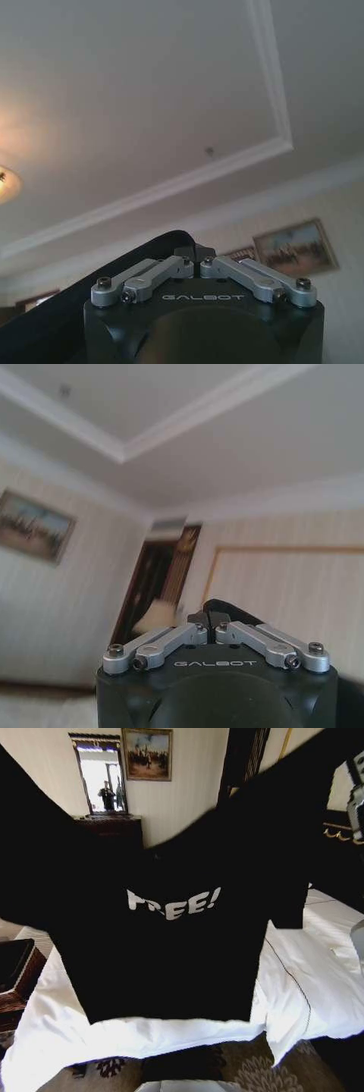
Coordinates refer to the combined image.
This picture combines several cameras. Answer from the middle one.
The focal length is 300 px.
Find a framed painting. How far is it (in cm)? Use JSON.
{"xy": [29, 526], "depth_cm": 327.7}
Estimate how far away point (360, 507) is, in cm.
200.8
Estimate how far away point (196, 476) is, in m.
2.79
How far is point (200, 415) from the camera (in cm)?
200.1
